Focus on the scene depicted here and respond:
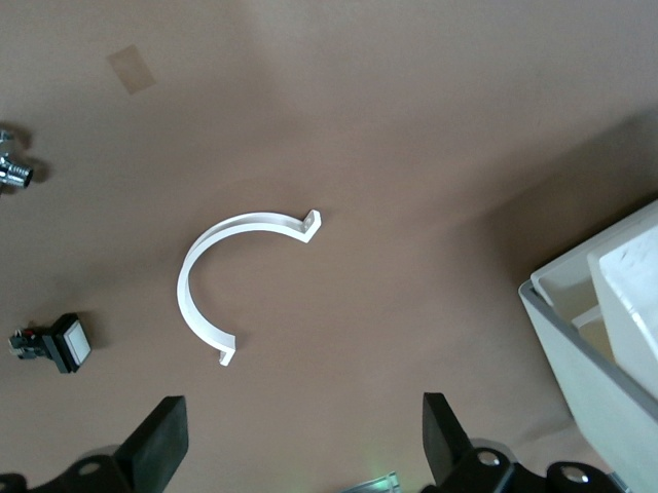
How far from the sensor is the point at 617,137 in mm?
416

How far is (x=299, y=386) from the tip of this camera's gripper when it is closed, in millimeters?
353

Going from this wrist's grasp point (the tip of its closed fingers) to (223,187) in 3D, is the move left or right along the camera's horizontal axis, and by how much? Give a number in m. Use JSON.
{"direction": "left", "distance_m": 0.089}

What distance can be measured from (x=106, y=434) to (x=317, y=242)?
0.351 m

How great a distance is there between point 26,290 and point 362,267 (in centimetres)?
32.7

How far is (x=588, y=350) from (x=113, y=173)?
0.471 metres

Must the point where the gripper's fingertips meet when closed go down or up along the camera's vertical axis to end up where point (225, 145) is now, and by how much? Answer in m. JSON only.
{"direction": "up", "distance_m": 0.154}

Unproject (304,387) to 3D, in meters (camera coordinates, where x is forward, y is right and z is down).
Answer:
(0.501, -0.035, 0.173)

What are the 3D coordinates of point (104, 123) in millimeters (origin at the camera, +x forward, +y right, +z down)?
(319, -184, -103)

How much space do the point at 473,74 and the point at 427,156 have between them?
0.082 meters

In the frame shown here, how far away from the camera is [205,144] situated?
1.122 ft

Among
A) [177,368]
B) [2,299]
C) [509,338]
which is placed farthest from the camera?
[509,338]

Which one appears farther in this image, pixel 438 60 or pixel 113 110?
pixel 438 60

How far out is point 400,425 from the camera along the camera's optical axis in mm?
575

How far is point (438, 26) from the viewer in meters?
0.333

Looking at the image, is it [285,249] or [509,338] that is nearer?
[285,249]

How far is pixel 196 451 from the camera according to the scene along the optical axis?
51.9 centimetres

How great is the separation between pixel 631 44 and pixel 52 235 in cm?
56.2

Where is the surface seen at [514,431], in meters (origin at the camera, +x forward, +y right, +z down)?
(0.638, 0.294, 0.292)

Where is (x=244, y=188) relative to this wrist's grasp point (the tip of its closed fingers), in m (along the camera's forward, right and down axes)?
(0.202, -0.071, -0.120)

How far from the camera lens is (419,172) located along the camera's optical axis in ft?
1.287

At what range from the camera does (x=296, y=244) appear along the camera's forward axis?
404 millimetres

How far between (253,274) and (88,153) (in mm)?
181

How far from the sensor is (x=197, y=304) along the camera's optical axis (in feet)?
1.362

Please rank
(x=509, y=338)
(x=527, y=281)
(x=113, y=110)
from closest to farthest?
(x=113, y=110), (x=527, y=281), (x=509, y=338)

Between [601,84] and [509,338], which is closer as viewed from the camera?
[601,84]

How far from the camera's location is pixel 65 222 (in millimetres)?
350
